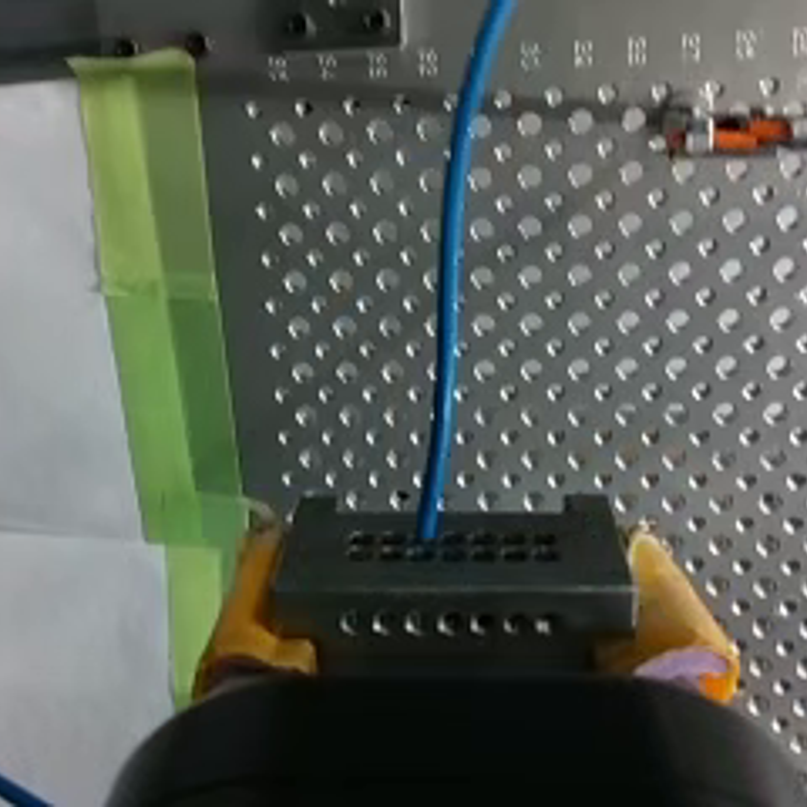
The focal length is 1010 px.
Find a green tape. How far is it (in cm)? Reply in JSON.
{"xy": [136, 92], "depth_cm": 41.4}
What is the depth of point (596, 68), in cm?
38.9
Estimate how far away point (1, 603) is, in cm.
50.6
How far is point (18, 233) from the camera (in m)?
0.440
